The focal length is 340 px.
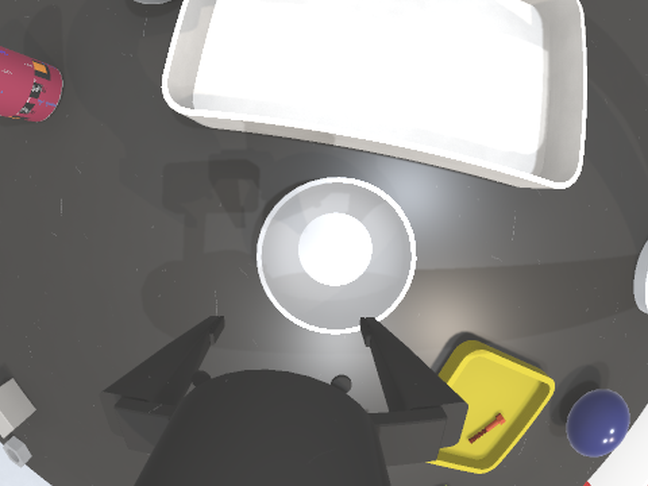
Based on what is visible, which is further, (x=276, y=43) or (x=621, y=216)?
(x=621, y=216)

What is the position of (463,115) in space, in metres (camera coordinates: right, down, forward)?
(0.102, -0.093, 0.226)

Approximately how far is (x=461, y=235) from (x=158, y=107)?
247mm

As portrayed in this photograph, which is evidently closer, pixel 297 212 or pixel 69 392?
pixel 297 212

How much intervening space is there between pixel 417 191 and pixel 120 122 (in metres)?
0.234

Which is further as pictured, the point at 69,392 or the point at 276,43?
the point at 69,392

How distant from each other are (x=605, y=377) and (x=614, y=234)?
15.9 cm

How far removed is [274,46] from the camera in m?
0.218

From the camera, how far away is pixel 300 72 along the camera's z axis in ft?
0.726

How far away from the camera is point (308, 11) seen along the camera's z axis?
0.213m

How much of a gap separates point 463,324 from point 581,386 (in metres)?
0.179

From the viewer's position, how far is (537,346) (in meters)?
0.258

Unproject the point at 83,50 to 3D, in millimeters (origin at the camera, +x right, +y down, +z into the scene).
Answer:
(-209, -169, 216)

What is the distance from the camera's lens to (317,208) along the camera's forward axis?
231 mm

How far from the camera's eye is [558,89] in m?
0.209

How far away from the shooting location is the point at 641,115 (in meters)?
0.224

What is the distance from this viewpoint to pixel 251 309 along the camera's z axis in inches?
9.87
